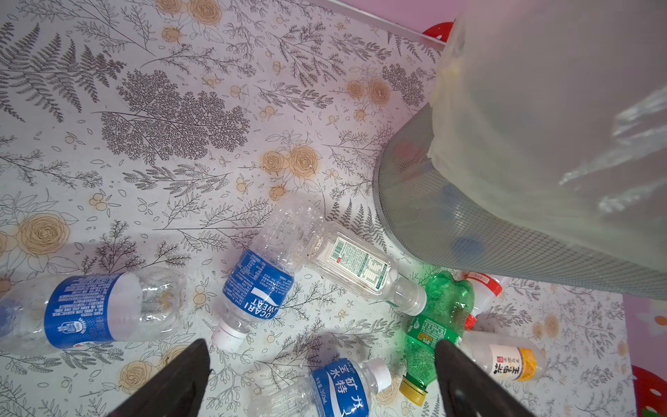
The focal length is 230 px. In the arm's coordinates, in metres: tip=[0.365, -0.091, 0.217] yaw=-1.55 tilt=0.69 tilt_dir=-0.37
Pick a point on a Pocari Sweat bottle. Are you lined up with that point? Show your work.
Pocari Sweat bottle: pixel (260, 281)
Going straight down, the gripper lands at: (278, 298)
Offset right in the picture ~ -0.018 m
Offset up in the picture ~ 0.017 m
Picture right, in the arm's axes = (cos(yaw), sin(yaw)) = (cos(-1.55), sin(-1.55)) = (0.021, -1.000)
Picture up, in the arm's axes = (-sin(yaw), cos(yaw)) = (1.000, 0.021)
Move = offset right * picture right + offset up * picture up = -0.018 * (0.021, -1.000) + 0.017 * (1.000, 0.021) = (0.017, 0.018) m
New position = tip + move = (0.365, -0.091) + (0.017, 0.018) = (0.382, -0.073) m
Length of the move = sqrt(0.017**2 + 0.018**2) = 0.025 m
Lined up (within 0.02 m)? 0.025 >= 0.02, so no
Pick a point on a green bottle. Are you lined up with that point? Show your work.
Green bottle: pixel (438, 323)
Going straight down, the gripper lands at: (278, 298)
Offset right in the picture ~ 0.206 m
Offset up in the picture ~ -0.040 m
Picture right, in the arm's axes = (cos(yaw), sin(yaw)) = (cos(-1.55), sin(-1.55)) = (0.021, -1.000)
Picture up, in the arm's axes = (-sin(yaw), cos(yaw)) = (1.000, 0.021)
Move = offset right * picture right + offset up * picture up = 0.206 * (0.021, -1.000) + (-0.040) * (1.000, 0.021) = (-0.036, -0.207) m
New position = tip + move = (0.365, -0.091) + (-0.036, -0.207) = (0.329, -0.298) m
Length of the move = sqrt((-0.036)**2 + (-0.207)**2) = 0.210 m
Lined up (within 0.02 m)? 0.210 >= 0.02, so no
